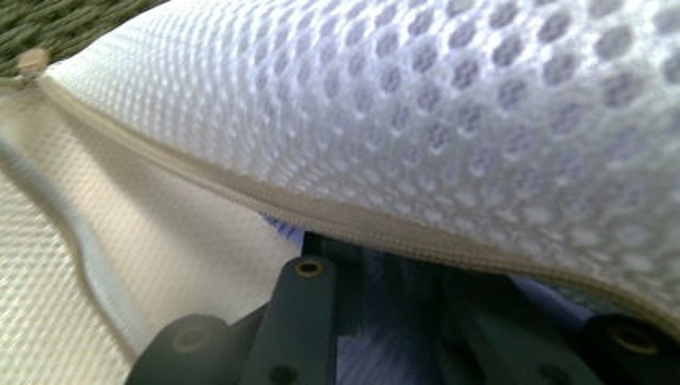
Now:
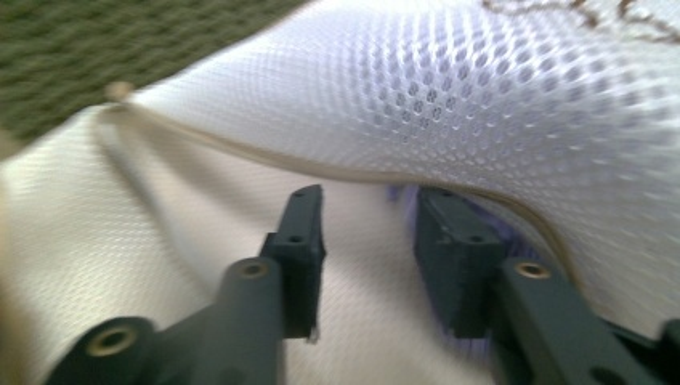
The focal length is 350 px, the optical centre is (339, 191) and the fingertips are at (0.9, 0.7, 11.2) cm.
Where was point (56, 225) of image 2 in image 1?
out of view
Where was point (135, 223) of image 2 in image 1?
[39, 239]
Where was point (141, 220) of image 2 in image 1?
[48, 235]
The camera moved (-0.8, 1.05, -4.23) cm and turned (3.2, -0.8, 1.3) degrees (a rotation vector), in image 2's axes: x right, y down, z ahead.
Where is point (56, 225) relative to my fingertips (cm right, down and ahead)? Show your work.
Match in image 1: out of view, so can't triangulate
Depth by eye: about 17.4 cm
Right of the camera = (x - centre x) * depth / focal length = (56 - 339) * 17.4 / 350 = -14.1 cm
Down from the camera = (y - centre y) * depth / focal length = (225 - 191) * 17.4 / 350 = 1.7 cm
From the fingertips = (right, down, depth) - fingertips = (-14.1, 1.7, 17.4) - (0.9, 0.7, 11.2) = (-15.0, 1.0, 6.2) cm
Between the fingers? no
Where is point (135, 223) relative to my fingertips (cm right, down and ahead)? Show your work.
Match in image 1: (39, 239)
Lens distortion: small
With the camera's turn undone = (39, 239) rotated by (-3.2, 0.8, -1.3) degrees = (46, 265)
Shift in x = 46 - 135 = -89 px
Pixels from centre = 46 - 339 = -293 px
Depth = (focal length * move right - pixels from centre * move ahead) / shift = (350 * (-0.8) - (-293) * (-4.23)) / (-89) = (-280 - 1239.39) / (-89) = -1519.39 / (-89) = 17.1 cm
Right of the camera = (x - centre x) * depth / focal length = (135 - 339) * 17.1 / 350 = -10.0 cm
Down from the camera = (y - centre y) * depth / focal length = (223 - 191) * 17.1 / 350 = 1.6 cm
From the fingertips = (right, down, depth) - fingertips = (-10.0, 1.6, 17.1) - (0.9, 0.7, 11.2) = (-10.9, 0.9, 5.9) cm
Between the fingers? no
